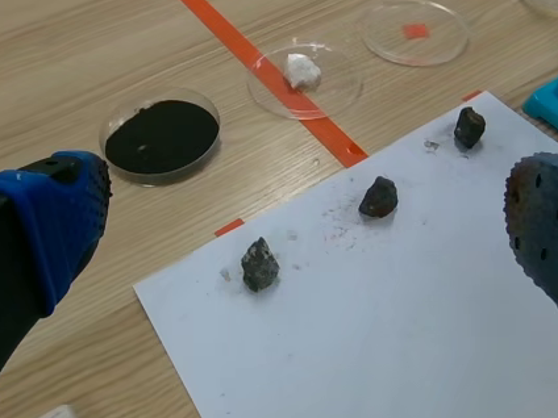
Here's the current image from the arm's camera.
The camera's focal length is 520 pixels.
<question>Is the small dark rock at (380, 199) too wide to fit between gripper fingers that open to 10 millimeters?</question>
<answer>Yes.</answer>
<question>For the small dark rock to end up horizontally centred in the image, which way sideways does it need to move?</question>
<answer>Left.</answer>
